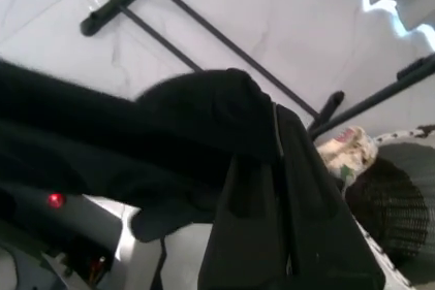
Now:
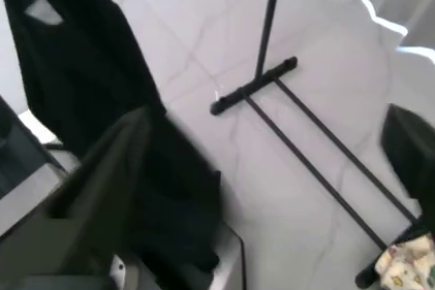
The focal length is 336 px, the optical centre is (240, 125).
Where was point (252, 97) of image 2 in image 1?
[131, 8]
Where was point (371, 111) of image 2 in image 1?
[265, 10]
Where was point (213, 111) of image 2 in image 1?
[84, 32]
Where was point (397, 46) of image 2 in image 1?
out of view
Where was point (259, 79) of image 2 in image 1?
out of view
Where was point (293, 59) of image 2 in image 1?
out of view
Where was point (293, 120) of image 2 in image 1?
[184, 29]
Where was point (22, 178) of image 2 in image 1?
out of view
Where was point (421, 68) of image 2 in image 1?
out of view
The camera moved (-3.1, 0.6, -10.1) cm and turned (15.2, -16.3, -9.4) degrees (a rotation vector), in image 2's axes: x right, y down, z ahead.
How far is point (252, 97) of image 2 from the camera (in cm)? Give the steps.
Match in image 1: (131, 8)
Lens distortion: small
With the camera's turn undone = (131, 8) rotated by (-15.2, 16.3, 9.4) degrees = (245, 97)
Disparity in x = 245 - 252 = -7 px, too small to triangulate
Estimated depth ≈ 124.4 cm
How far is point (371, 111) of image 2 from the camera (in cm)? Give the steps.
Match in image 1: (265, 10)
Lens distortion: small
With the camera's turn undone = (265, 10) rotated by (-15.2, 16.3, 9.4) degrees = (374, 113)
Disparity in x = 374 - 371 = 3 px, too small to triangulate
Estimated depth ≈ 125.2 cm
